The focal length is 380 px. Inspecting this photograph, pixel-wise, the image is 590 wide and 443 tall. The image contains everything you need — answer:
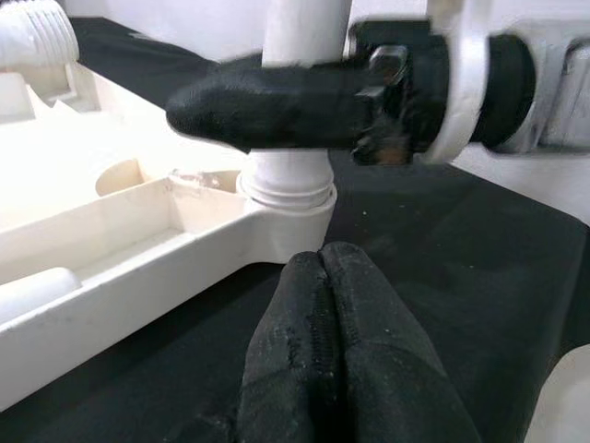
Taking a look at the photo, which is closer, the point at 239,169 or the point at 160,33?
the point at 239,169

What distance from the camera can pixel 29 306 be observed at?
0.137 m

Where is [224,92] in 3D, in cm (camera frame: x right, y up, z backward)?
(-2.6, 4.6, -13.0)

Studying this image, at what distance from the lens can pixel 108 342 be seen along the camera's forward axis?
0.157 m

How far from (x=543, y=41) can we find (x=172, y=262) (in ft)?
0.548

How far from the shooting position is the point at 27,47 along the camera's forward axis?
321 mm

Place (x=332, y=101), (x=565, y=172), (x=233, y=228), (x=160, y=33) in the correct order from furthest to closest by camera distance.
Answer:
(x=160, y=33), (x=565, y=172), (x=233, y=228), (x=332, y=101)

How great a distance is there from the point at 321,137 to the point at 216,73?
0.045m

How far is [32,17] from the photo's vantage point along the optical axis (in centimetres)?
32.0

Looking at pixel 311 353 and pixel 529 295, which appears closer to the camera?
pixel 311 353

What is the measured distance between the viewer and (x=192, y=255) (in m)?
0.173

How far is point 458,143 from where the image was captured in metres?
0.137

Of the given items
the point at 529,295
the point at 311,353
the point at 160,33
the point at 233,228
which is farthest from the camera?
the point at 160,33

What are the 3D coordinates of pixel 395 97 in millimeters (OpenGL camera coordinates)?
(34, 45, -133)

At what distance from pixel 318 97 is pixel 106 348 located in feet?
0.436

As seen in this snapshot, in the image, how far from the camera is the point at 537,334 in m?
0.211

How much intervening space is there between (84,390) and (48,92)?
11.81 inches

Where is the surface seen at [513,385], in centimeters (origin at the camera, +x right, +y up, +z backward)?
(10.4, -7.8, -18.3)

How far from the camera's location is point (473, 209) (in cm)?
31.3

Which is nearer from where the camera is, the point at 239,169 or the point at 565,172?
the point at 239,169

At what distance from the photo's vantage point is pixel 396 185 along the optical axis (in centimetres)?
32.9

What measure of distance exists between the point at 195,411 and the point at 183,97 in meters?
0.120
